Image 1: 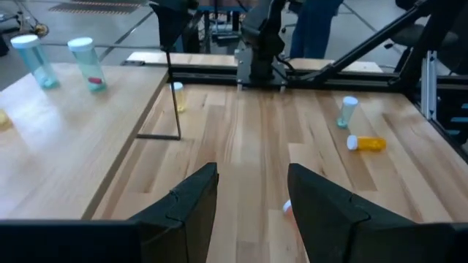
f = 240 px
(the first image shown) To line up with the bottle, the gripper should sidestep left.
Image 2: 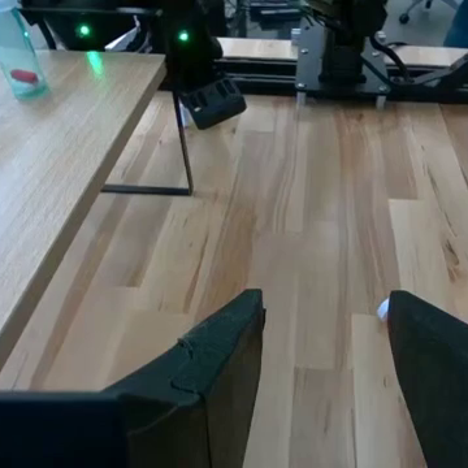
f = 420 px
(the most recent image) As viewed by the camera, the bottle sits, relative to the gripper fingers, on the left.
